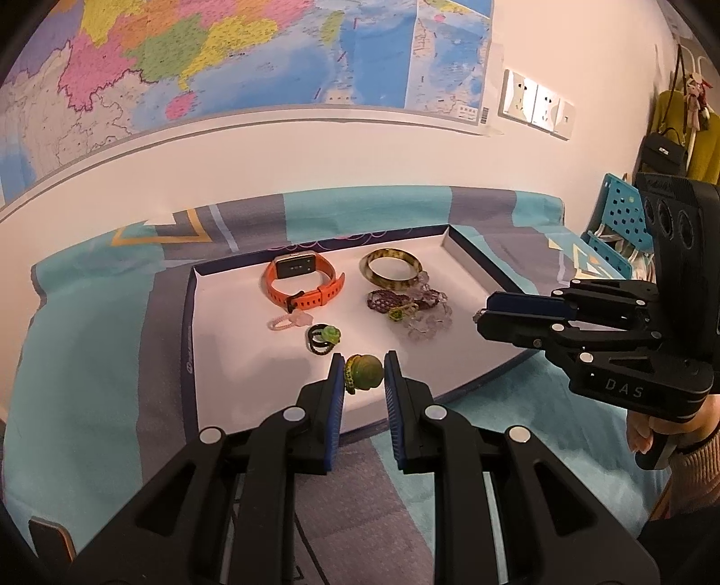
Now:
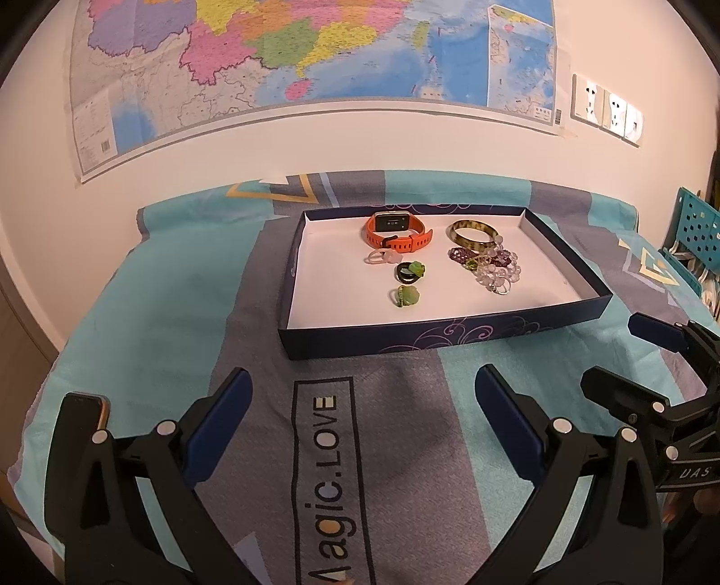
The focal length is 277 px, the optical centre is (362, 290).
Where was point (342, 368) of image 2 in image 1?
hidden
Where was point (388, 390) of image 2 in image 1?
[327, 496]
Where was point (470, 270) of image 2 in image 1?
[394, 321]
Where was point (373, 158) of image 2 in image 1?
[269, 180]
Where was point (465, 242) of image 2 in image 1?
[384, 282]
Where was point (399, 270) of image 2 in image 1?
[311, 337]
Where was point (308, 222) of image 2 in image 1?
[200, 278]
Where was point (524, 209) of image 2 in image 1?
[448, 227]
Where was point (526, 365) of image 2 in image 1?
hidden
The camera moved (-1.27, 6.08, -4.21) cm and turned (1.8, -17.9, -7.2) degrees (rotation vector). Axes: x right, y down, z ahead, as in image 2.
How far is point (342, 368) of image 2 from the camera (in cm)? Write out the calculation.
Match in image 1: hidden, so can't triangulate
Estimated depth ≈ 18.4 cm
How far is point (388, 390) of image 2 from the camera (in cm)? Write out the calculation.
Match in image 1: (327, 496)
Lens distortion: too large to triangulate
Estimated depth ≈ 17.0 cm
